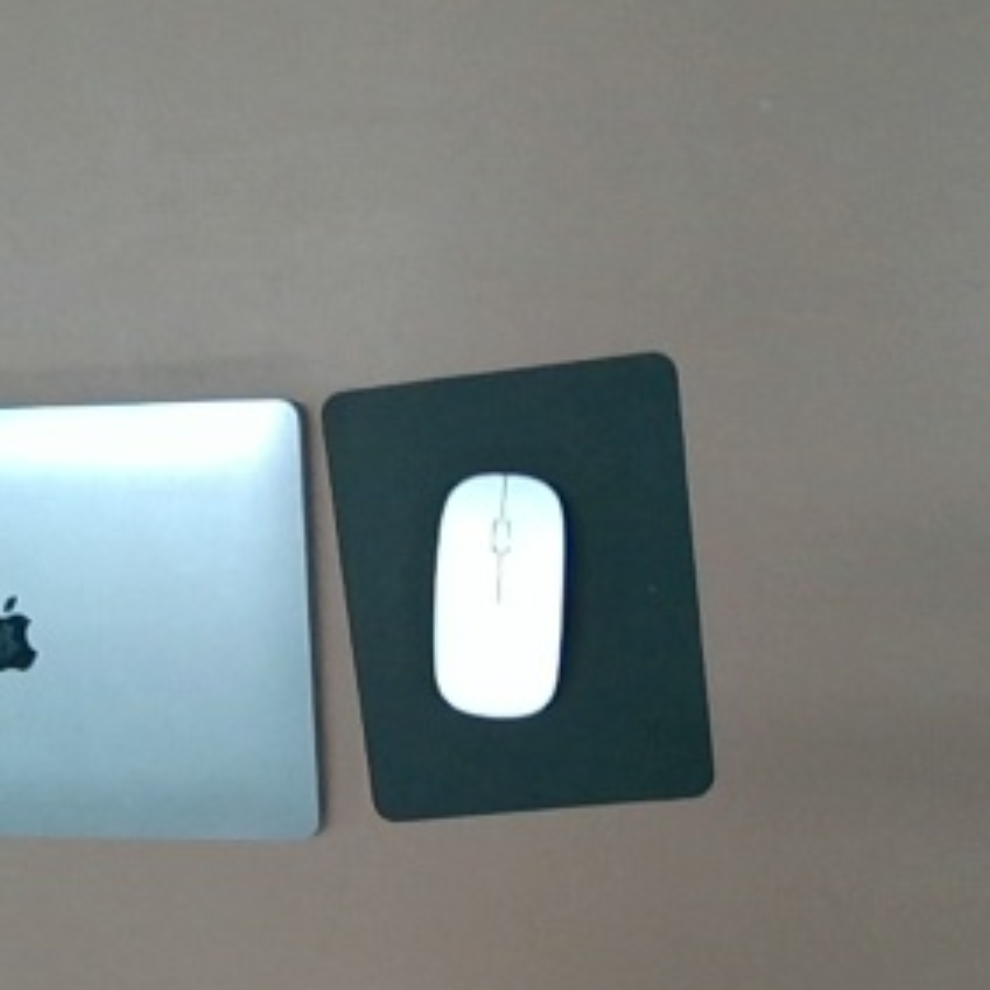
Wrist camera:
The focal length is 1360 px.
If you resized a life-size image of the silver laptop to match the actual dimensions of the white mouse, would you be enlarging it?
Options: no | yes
no
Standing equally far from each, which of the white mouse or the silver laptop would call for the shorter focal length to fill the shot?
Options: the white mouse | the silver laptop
the silver laptop
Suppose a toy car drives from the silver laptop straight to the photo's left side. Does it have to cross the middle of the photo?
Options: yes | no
no
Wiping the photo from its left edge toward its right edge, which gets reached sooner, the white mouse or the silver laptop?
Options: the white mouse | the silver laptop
the silver laptop
